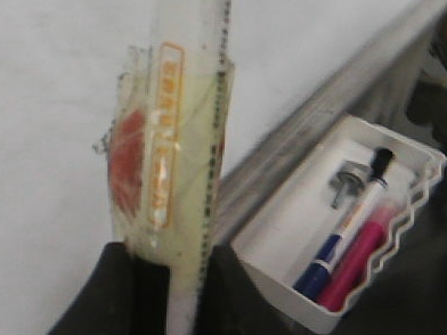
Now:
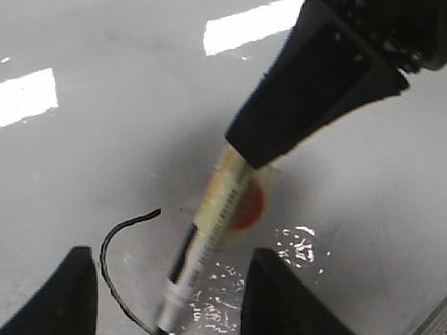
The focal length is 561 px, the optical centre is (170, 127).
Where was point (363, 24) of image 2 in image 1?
moved
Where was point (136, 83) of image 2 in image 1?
out of view
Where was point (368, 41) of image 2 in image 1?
moved
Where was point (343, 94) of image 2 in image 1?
moved
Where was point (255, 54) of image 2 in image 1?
out of view
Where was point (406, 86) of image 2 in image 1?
moved
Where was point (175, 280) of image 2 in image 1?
moved
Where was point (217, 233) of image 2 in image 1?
moved
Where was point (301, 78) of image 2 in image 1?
moved
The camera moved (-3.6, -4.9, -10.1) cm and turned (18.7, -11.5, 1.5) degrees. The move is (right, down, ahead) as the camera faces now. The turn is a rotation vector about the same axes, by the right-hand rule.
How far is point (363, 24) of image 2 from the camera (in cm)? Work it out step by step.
Same point in image 1: it moved, so can't triangulate
Depth ≈ 22.1 cm
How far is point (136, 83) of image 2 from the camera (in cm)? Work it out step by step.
Same point in image 1: out of view, so can't triangulate
Depth ≈ 32.8 cm
